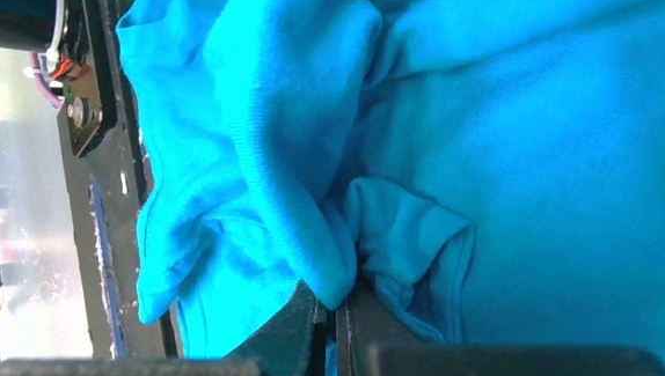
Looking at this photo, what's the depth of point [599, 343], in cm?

approx. 10 centimeters

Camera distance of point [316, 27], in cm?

approx. 12 centimeters

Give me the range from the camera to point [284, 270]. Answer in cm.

approx. 17 centimeters

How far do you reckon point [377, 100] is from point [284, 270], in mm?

approx. 70 millimeters

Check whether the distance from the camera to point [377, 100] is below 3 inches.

no

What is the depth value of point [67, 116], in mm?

approx. 370 millimeters

